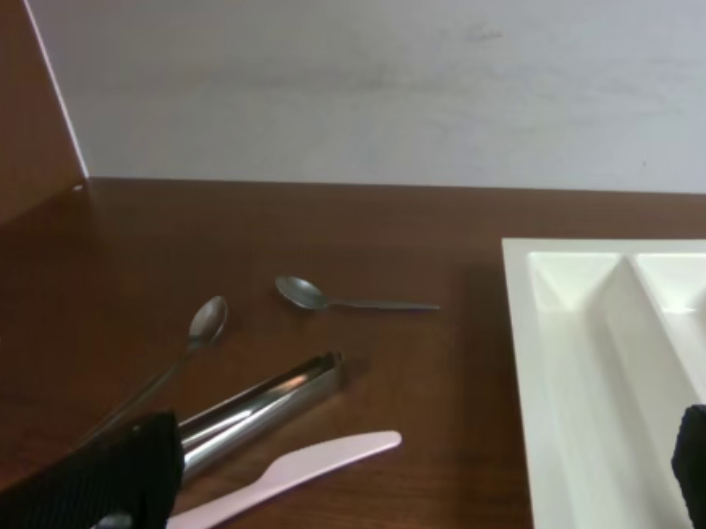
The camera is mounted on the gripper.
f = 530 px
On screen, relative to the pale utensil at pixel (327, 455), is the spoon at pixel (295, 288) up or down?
up

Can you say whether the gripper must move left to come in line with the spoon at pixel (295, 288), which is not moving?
yes

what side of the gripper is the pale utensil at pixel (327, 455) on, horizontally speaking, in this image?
left

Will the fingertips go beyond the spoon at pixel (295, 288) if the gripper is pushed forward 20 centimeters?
no

